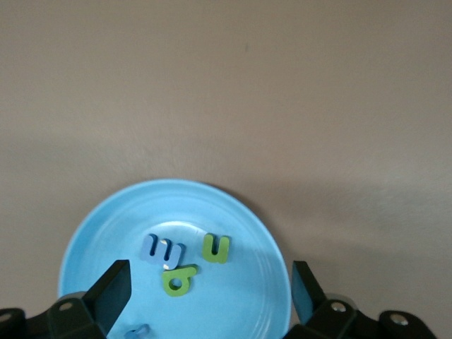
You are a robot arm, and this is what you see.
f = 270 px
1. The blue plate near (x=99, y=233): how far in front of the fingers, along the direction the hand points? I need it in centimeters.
8.0 centimeters more.
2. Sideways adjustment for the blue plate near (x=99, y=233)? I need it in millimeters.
Something like 105 millimeters left.
